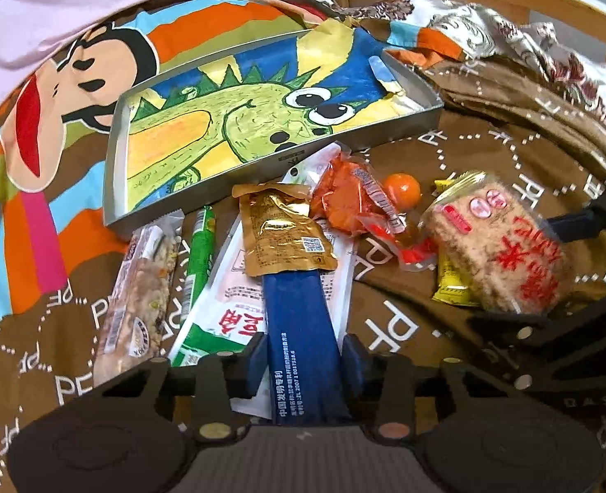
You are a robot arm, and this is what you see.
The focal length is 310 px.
### Tell me how far it is between the point at (60,305) and the blue packet at (303,337). A rough figure will do. Answer in a sentence.
distance from the point at (60,305) to the blue packet at (303,337) is roughly 23 cm

### distance from camera to the point at (186,137)? A rough figure will do. Answer in a sentence.
The point at (186,137) lies at roughly 33 cm from the camera.

### Could you check if the blue packet at (303,337) is closer to the camera than 30 cm?
Yes

### closer to camera: the point at (408,148) or the point at (372,450)? Answer in a sentence.
The nearer to the camera, of the point at (408,148) and the point at (372,450), is the point at (372,450).

### Which lies at a shorter distance from the camera: the point at (369,131) or the point at (183,51)? Answer in a sentence.
Between the point at (369,131) and the point at (183,51), the lens is nearest to the point at (369,131).

### The point at (60,305) — depth? A rough figure will do. Answer in a sentence.
Along the camera's viewing axis, the point at (60,305) is 21 cm out.

### Please tell me the depth of the point at (460,167) as seen from the camera. A rough figure will do. Answer in a sentence.
The point at (460,167) appears at a camera distance of 23 cm.

### What's the straight distance from the point at (369,131) over to the point at (460,167)? A rough figure will do. Answer in a sentence.
Measured in 3D, the distance from the point at (369,131) to the point at (460,167) is 9 cm.

